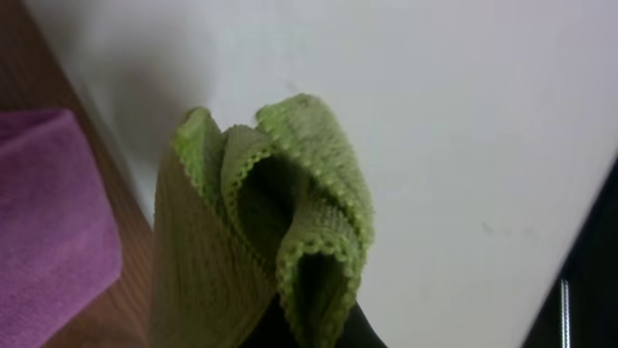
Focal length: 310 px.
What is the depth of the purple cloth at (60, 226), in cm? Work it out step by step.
True span ≈ 13.0 cm
Opposite edges: (60, 110), (60, 327)
Apparent span = 327 - 110 = 217 px
Depth = focal length * true span / apparent span = 310 * 13.0 / 217 = 18.6 cm
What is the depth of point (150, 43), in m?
0.224
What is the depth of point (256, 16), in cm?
20.2
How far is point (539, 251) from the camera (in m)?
0.272
